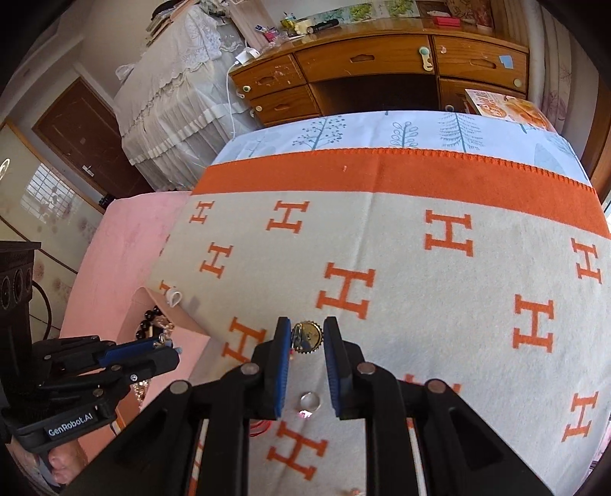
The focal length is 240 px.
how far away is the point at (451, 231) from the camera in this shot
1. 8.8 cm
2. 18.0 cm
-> 2
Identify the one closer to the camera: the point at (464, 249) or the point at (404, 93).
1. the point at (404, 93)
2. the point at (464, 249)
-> 2
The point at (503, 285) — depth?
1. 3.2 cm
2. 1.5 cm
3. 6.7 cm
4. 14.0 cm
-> 4
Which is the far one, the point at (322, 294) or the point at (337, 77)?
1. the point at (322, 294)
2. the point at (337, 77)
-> 2
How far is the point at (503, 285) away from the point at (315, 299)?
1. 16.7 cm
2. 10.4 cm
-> 1
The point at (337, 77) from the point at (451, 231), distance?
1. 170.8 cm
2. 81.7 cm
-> 2
